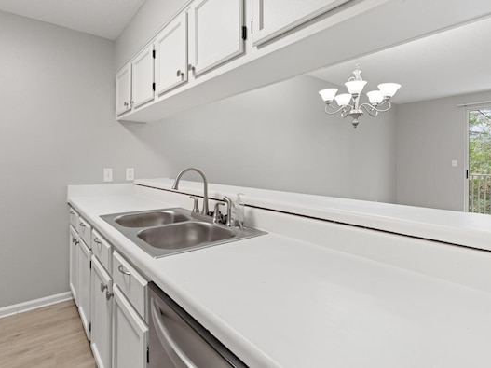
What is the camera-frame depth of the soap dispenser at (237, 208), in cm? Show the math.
Edge pixels: (236, 193), (239, 227)
Real size across the view ≈ 17.0 cm
Size in pixels = √((239 - 236)² + (227 - 193)²) = 34 px
Focal length ≈ 270 px
Distance from the camera = focal length × real size / size in pixels = 270 × 17.0 / 34 = 135.0 cm
